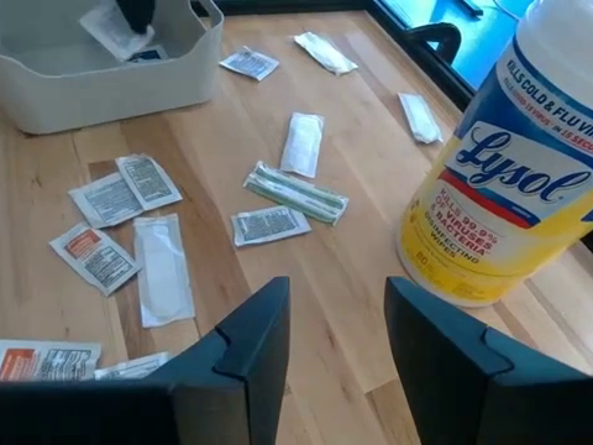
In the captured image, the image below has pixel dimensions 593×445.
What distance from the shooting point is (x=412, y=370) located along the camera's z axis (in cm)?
8.6

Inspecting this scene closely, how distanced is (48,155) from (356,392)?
304mm

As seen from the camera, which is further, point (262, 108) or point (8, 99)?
point (262, 108)

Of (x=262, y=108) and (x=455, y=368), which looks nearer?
(x=455, y=368)

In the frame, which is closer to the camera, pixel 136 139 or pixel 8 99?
pixel 8 99

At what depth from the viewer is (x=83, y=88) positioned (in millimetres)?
321

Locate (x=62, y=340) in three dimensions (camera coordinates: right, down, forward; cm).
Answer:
(-14.6, 7.3, 25.0)

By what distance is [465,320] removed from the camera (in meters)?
0.076

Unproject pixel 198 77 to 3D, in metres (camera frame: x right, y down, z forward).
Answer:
(-0.089, -0.132, 0.364)

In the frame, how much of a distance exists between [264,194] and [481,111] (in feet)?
0.604

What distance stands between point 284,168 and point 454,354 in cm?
31.3

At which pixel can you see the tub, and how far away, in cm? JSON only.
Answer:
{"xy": [106, 97], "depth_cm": 33.6}

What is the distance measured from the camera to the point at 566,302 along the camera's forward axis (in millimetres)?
334

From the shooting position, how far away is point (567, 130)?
0.600 feet

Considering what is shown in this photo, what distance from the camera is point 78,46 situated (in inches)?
16.30

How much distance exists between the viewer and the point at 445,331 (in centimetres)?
7.1

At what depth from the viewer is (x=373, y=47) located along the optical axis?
20.89 inches

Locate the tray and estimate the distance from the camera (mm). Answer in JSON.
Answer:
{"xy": [52, 92], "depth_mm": 311}

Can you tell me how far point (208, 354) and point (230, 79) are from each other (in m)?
0.413
